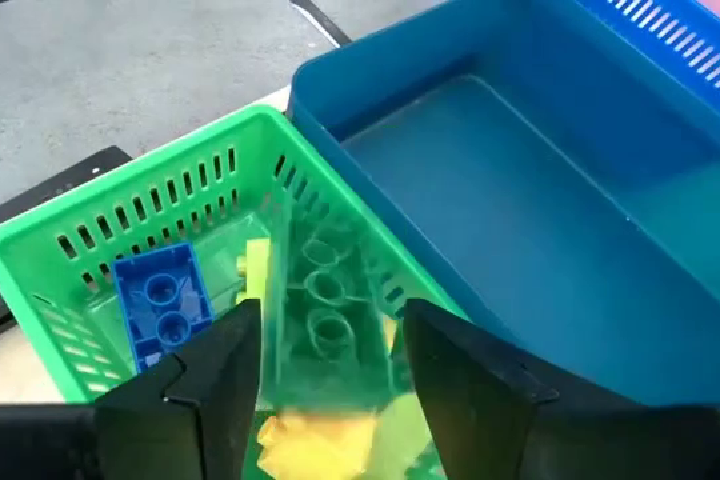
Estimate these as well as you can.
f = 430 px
Prompt: If a tape measure were stretched from the blurred green brick at pixel (324,287) to the blue brick at pixel (162,300), which way would it unroll in the image, left or right?
Response: left

Prompt: If the blurred green brick at pixel (324,287) stays put and the blue brick at pixel (162,300) is nudged so they touch, which way is the blue brick at pixel (162,300) nudged, left or right, as the camera sees it?
Response: right

